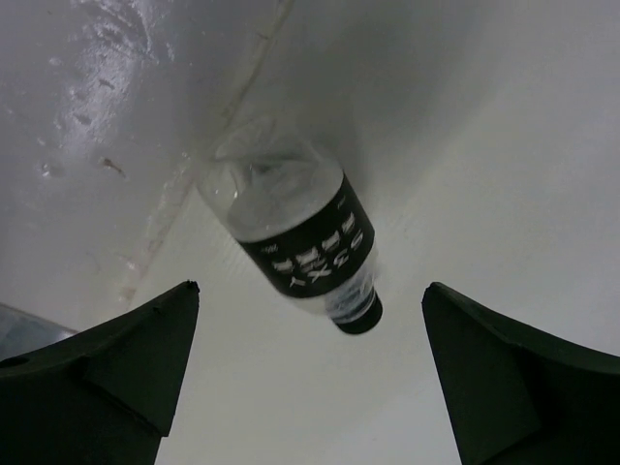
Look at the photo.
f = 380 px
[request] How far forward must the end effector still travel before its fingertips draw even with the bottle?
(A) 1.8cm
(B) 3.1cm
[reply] B
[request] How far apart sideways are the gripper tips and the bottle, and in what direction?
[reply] Left by 1.0cm
